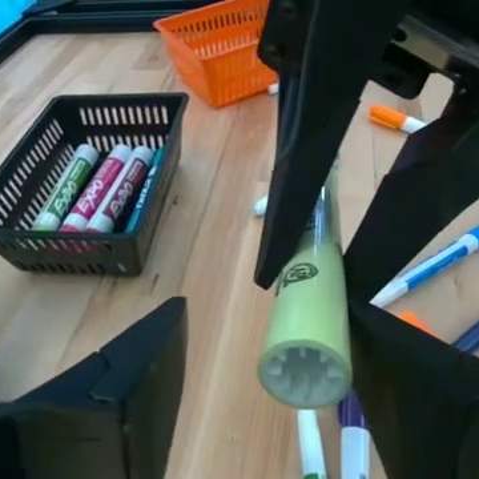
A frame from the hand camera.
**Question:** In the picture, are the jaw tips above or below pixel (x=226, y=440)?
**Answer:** The jaw tips appear above pixel (x=226, y=440) in the picture.

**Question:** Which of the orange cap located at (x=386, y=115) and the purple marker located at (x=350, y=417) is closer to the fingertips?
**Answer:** My pick is the purple marker.

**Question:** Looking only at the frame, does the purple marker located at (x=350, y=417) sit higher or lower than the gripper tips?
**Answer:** The purple marker located at (x=350, y=417) is lower in the frame.

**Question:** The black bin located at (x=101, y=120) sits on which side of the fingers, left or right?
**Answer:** The black bin located at (x=101, y=120)? left.

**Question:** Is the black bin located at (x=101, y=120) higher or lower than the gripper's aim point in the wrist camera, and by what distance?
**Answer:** I'd say 3.0 centimeters up.

